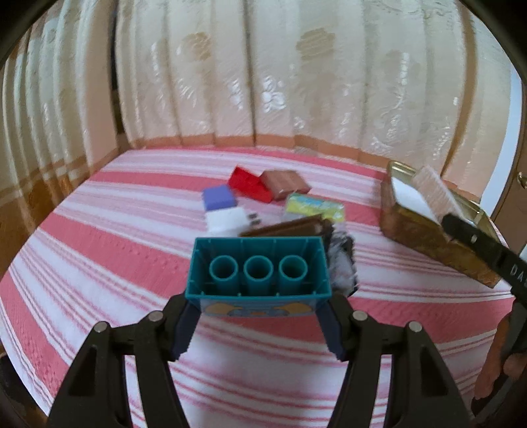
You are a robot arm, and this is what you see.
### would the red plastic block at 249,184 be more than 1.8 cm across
Yes.

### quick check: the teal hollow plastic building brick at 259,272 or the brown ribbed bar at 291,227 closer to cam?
It's the teal hollow plastic building brick.

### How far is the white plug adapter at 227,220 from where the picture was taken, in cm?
I'd estimate 22.1 cm.

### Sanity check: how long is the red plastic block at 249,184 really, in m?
It's 0.062 m long.

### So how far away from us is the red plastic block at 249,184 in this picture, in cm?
The camera is 26.4 cm from the red plastic block at 249,184.

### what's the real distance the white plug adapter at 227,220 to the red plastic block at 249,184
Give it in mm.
~68 mm

